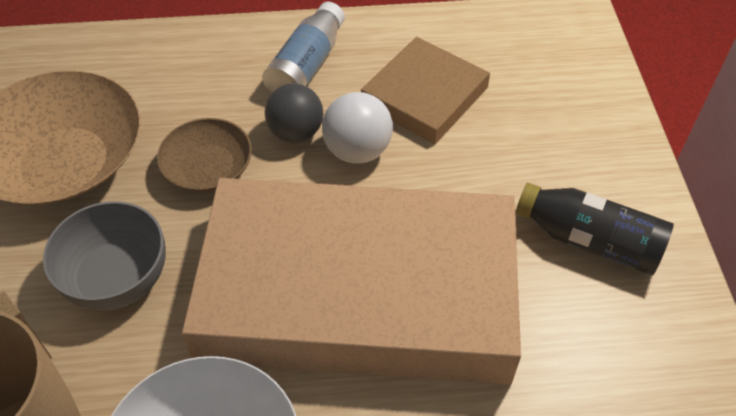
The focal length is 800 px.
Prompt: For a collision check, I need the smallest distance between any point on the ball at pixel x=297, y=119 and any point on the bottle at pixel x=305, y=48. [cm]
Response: 0.9 centimetres

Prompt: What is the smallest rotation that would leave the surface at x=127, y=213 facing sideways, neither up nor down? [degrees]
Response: 8°

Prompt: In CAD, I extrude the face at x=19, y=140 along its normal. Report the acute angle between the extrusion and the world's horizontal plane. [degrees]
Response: 52°

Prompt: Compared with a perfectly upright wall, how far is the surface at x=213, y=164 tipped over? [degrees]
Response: 90°

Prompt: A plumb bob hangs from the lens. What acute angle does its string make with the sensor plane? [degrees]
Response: 53°

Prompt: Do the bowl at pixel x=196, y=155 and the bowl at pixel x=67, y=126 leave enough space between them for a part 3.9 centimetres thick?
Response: No

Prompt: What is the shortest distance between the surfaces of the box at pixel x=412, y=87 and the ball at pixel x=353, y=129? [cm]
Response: 1.9 centimetres

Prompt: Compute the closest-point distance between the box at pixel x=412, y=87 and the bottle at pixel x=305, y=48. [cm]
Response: 5.4 centimetres

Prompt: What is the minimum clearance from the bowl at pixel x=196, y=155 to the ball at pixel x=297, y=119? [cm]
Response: 2.1 centimetres

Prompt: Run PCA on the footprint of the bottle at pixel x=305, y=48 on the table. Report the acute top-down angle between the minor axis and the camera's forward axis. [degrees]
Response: 66°

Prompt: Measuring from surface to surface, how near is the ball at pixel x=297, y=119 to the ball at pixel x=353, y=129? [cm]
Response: 0.4 centimetres

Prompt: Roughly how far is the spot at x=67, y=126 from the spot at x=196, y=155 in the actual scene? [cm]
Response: 13.7 centimetres

